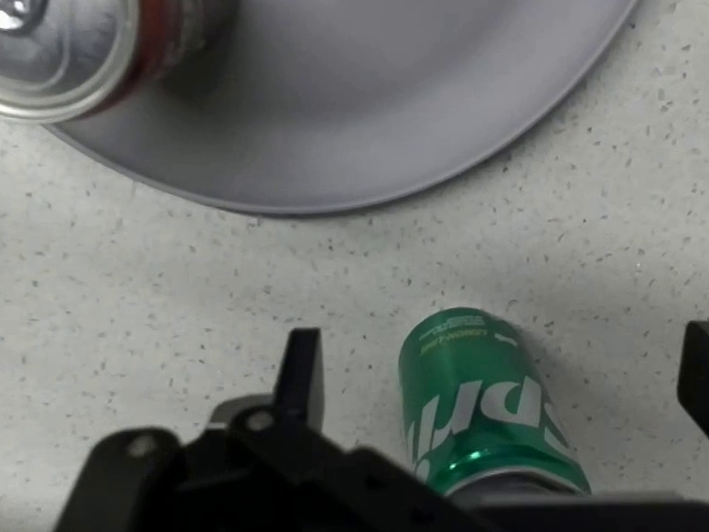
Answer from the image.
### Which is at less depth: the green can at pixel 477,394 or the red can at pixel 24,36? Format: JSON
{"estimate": "red can"}

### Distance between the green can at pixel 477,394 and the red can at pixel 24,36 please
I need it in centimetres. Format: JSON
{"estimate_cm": 16.7}

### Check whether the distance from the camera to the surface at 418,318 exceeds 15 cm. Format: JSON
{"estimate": true}

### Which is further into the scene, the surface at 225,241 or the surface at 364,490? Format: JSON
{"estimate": "surface at 225,241"}

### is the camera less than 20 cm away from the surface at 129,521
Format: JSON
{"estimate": true}

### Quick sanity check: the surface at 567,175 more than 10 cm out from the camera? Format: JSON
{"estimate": true}

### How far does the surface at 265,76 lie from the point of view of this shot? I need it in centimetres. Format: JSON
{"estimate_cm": 25.3}

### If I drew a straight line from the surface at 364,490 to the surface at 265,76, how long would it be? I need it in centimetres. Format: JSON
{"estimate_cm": 19.4}

